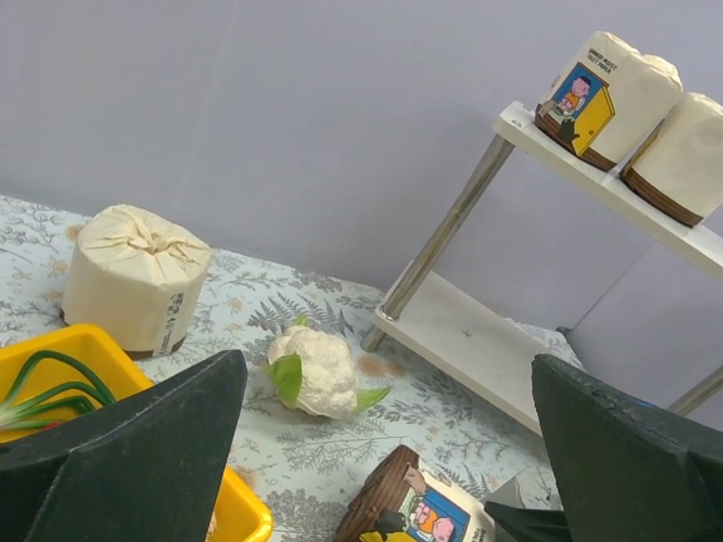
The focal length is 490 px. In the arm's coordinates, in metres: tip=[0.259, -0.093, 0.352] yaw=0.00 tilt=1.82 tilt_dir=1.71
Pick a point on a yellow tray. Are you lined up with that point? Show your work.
Yellow tray: pixel (244, 530)
Going straight down, the gripper lands: below the image
Offset right in the image ≈ 0.025 m
Offset up in the image ≈ 0.104 m
Image right, in the arm's axes = (cos(yaw), sin(yaw)) = (cos(0.00), sin(0.00)) = (1.000, 0.000)
Image up, in the arm's axes = (-sin(yaw), cos(yaw)) = (0.000, 1.000)
Move = offset right * image right + offset up * image up = 0.025 * (1.000, 0.000) + 0.104 * (0.000, 1.000) = (0.025, 0.104) m
Target = tip + move = (0.259, -0.093) + (0.025, 0.104) = (0.284, 0.011) m
Length of the move = sqrt(0.025^2 + 0.104^2) = 0.107 m
Lined up (within 0.02 m)? 0.107 >= 0.02, so no
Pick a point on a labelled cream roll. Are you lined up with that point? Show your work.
Labelled cream roll: pixel (138, 269)
Going straight down, the gripper lands: below the image
Offset right in the image ≈ -0.141 m
Offset up in the image ≈ 0.263 m
Image right, in the arm's axes = (cos(yaw), sin(yaw)) = (cos(0.00), sin(0.00)) = (1.000, 0.000)
Image up, in the arm's axes = (-sin(yaw), cos(yaw)) = (0.000, 1.000)
Move = offset right * image right + offset up * image up = -0.141 * (1.000, 0.000) + 0.263 * (0.000, 1.000) = (-0.141, 0.263) m
Target = tip + move = (0.259, -0.093) + (-0.141, 0.263) = (0.118, 0.170) m
Length of the move = sqrt((-0.141)^2 + 0.263^2) = 0.298 m
Lined up (within 0.02 m)? 0.298 >= 0.02, so no
